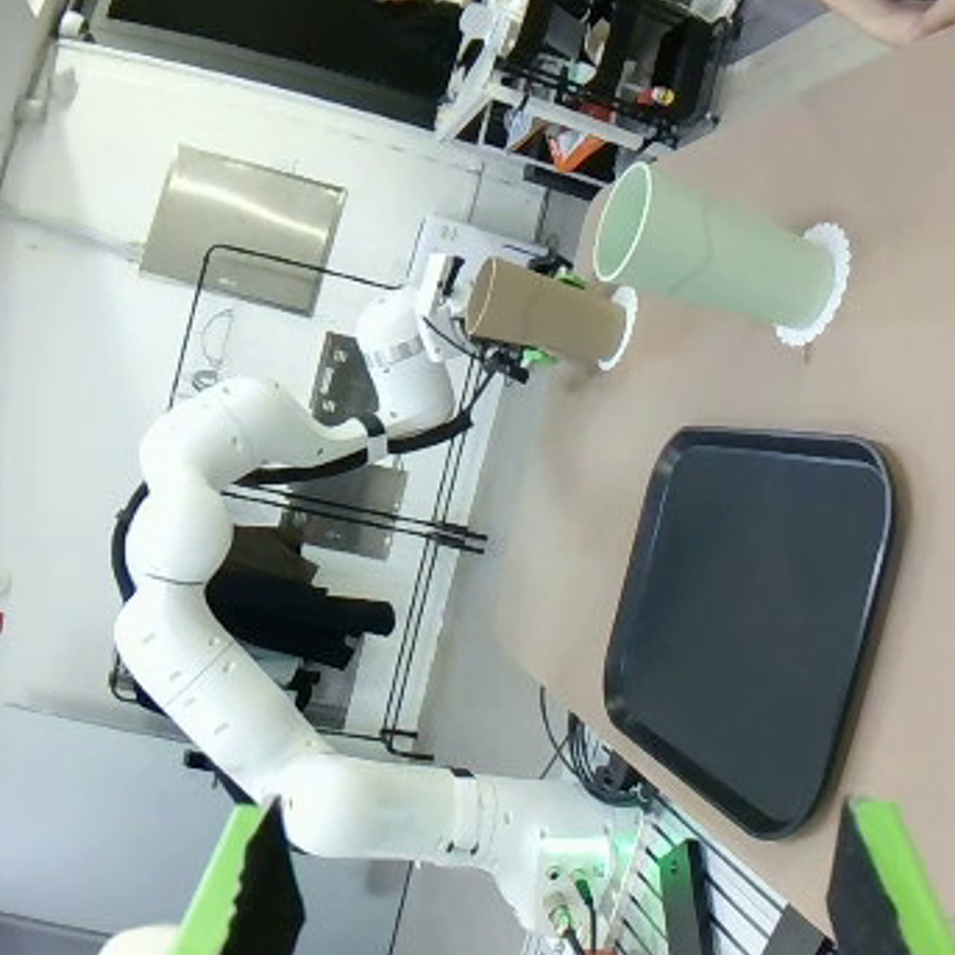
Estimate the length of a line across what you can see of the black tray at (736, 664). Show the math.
True span ≈ 26.2 cm
Opposite edges: (704, 791), (791, 436)
Span in pixels = √((791 − 704)² + (791 − 436)²) = 366 px
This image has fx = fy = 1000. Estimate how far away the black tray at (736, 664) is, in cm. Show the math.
Depth = focal length × true span ÷ span in pixels = 1000 × 26.2 ÷ 366 = 71.6 cm
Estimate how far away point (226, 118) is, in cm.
424.9
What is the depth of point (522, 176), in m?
4.59
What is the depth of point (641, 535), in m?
0.88
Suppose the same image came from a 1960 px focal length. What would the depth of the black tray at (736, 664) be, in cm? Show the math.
Depth = focal length × true span ÷ span in pixels = 1960 × 26.2 ÷ 366 = 140.3 cm
